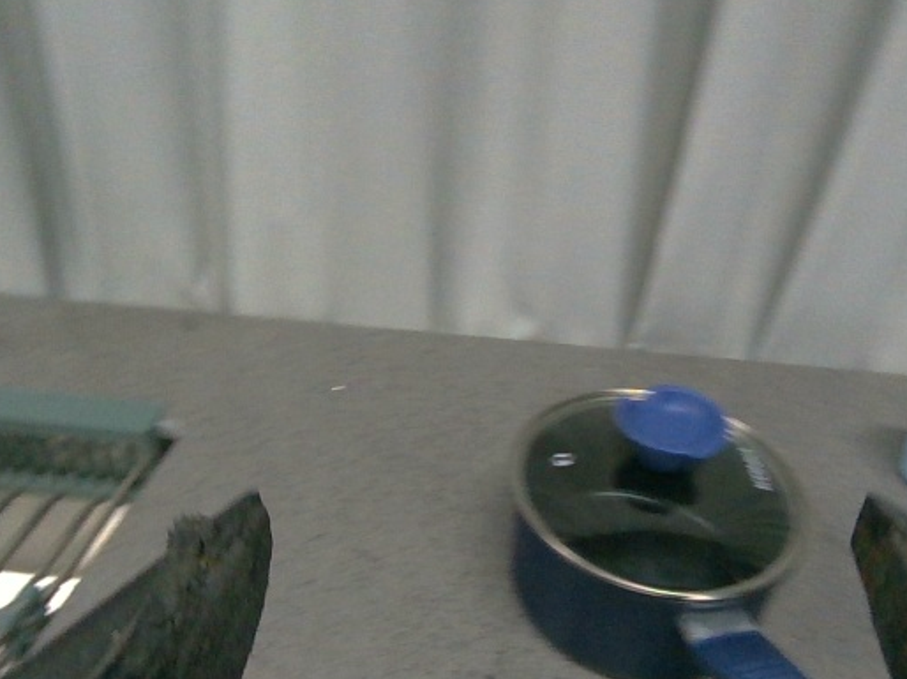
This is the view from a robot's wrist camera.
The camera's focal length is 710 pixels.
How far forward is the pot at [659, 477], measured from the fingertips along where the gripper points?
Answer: Roughly 25.9cm.
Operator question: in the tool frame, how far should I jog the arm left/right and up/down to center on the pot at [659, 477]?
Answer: Go 9.3cm to the right and 19.4cm down.
